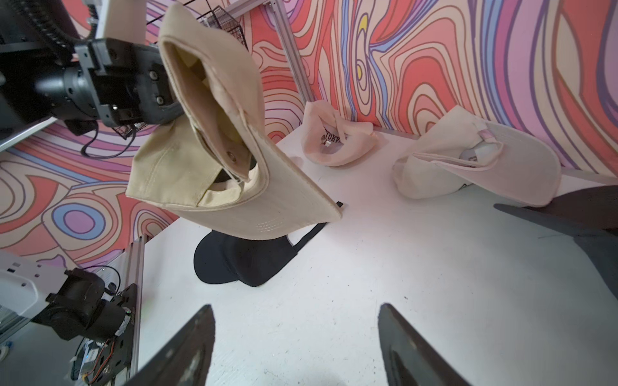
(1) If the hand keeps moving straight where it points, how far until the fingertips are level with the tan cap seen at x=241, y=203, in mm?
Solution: 96 millimeters
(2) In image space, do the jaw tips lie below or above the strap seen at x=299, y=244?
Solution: below
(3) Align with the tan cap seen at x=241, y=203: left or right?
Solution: left
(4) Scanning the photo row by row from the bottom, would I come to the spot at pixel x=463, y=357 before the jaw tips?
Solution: yes
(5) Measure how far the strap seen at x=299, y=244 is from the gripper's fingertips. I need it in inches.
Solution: 13.1 inches
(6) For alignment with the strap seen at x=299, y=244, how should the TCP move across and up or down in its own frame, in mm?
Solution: 2 millimeters to the left, 187 millimeters down
